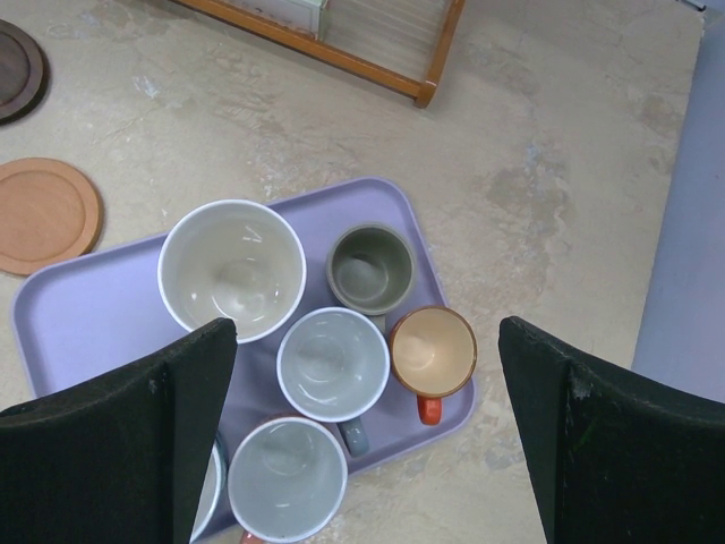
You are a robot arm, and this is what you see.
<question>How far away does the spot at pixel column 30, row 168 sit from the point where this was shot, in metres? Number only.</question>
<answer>0.332</answer>
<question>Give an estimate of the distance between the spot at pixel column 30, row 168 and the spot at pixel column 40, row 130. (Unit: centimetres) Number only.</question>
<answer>3.4</answer>
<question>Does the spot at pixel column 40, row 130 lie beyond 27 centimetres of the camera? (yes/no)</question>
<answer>Yes</answer>
